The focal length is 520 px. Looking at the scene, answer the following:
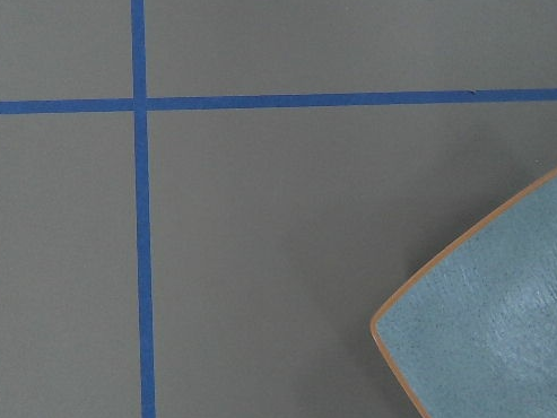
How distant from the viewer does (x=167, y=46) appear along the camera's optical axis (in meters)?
0.416

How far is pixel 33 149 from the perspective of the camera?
40.3 centimetres

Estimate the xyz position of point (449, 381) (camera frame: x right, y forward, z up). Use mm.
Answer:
(116, 358, -117)

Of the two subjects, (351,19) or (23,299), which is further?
(351,19)

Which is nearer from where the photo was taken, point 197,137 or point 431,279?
point 431,279

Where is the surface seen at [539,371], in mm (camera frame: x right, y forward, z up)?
(183, 369, -114)

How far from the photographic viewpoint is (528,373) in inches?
14.49

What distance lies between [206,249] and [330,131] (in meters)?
0.136

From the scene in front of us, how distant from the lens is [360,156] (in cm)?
42.3

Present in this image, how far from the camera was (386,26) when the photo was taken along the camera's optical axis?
432 mm

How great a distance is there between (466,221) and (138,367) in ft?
0.923

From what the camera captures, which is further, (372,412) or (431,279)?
(372,412)

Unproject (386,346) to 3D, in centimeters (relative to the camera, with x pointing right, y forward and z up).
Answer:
(7.0, 34.2, -8.9)

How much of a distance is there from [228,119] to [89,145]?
4.32 inches

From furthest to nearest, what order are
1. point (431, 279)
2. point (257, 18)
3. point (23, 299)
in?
point (257, 18)
point (23, 299)
point (431, 279)

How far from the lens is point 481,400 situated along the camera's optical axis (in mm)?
360

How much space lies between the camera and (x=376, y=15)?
43.2 cm

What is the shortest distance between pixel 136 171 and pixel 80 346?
13.9cm

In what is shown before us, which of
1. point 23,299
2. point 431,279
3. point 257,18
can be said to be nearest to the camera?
point 431,279

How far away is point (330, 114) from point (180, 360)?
0.742ft

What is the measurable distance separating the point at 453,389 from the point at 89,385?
263mm

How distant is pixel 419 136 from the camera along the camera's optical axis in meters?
0.428

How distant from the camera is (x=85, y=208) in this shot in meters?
0.403
